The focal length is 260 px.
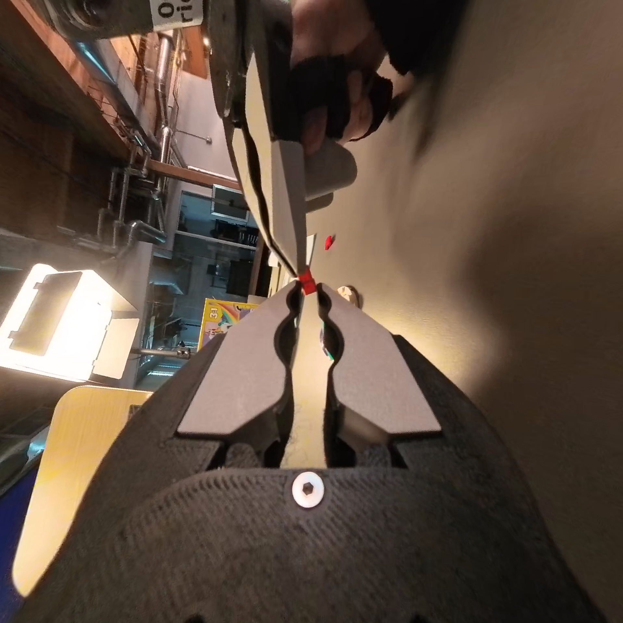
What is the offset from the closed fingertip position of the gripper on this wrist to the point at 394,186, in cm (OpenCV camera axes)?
(5.3, -6.5, 1.6)

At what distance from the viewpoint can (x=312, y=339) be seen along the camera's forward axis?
287 millimetres

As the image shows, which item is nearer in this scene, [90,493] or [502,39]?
[90,493]

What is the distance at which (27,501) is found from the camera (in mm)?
1361

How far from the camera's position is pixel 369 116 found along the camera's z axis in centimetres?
17.5

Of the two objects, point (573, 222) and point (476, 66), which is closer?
point (573, 222)

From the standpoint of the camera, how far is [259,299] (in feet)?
2.306

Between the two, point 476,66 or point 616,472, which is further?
point 476,66

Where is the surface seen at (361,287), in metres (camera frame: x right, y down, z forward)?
(0.037, -0.018, 0.190)

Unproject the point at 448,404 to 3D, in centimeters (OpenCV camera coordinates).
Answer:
(3.7, 2.5, 7.1)

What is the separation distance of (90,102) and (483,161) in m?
4.748

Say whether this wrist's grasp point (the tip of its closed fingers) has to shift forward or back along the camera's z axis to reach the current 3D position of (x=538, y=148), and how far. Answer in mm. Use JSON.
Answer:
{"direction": "back", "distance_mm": 68}

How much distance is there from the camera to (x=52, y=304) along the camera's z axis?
505 mm

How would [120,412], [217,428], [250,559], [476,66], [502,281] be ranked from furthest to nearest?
[120,412], [476,66], [502,281], [217,428], [250,559]

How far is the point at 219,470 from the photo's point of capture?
2.24 inches

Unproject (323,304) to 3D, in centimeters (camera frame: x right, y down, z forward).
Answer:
(0.6, -0.3, 12.6)

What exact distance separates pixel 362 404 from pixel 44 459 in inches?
26.67

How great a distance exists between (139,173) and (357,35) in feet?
17.868

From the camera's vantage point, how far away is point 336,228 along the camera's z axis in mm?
265

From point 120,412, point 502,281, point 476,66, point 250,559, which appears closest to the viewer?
point 250,559

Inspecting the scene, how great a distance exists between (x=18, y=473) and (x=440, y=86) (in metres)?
2.421

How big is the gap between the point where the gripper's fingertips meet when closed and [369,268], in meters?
0.053

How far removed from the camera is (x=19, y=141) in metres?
2.797

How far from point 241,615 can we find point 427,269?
12.8 cm

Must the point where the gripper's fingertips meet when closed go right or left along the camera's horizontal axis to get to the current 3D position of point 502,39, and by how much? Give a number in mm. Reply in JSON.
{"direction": "right", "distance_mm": 76}

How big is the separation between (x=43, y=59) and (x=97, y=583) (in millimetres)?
4226

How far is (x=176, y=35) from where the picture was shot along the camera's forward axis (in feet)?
15.570
